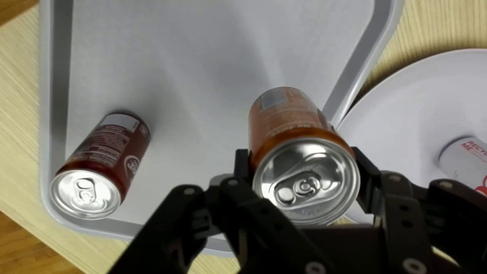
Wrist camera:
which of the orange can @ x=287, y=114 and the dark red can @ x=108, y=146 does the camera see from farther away the dark red can
